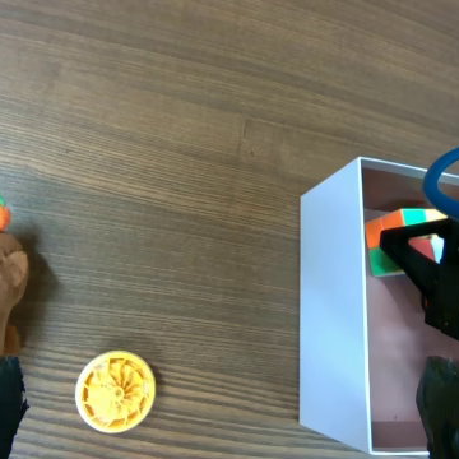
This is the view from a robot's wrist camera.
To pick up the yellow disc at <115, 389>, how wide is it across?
0.051 m
